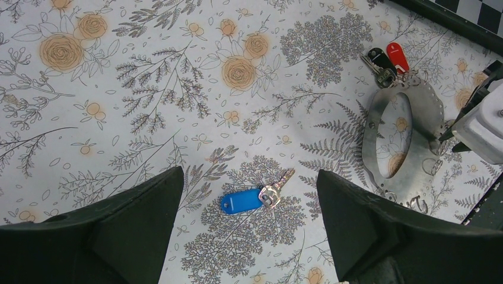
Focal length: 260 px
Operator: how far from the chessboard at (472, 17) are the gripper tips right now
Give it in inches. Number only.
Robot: 16.2
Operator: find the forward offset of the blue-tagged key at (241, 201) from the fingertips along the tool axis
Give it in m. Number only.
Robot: 0.047
